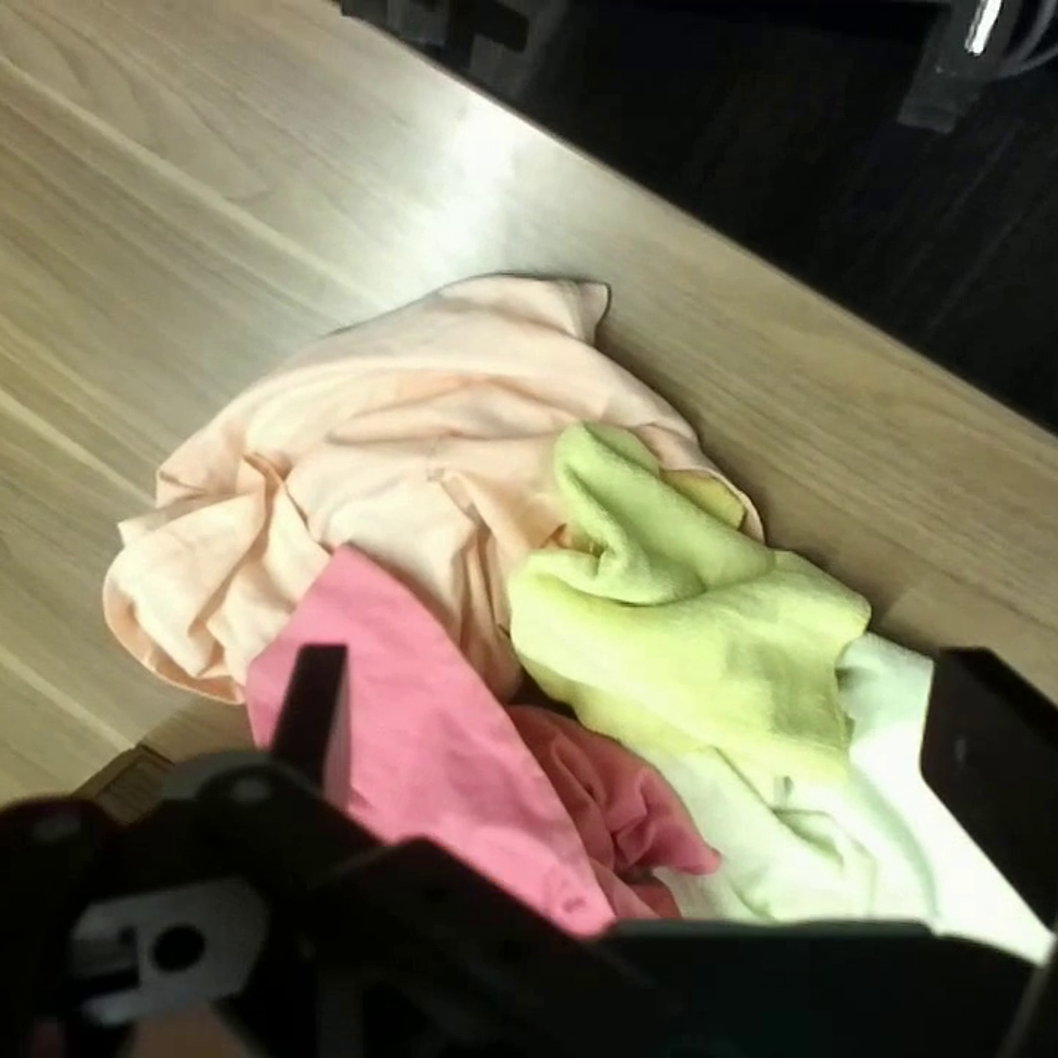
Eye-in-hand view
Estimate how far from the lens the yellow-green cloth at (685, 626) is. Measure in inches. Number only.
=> 17.7
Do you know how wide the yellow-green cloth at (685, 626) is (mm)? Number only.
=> 144
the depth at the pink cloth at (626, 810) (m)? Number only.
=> 0.516
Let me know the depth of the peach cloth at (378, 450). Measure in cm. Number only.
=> 49.8
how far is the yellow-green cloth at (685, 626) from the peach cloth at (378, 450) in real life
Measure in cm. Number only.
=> 16.0
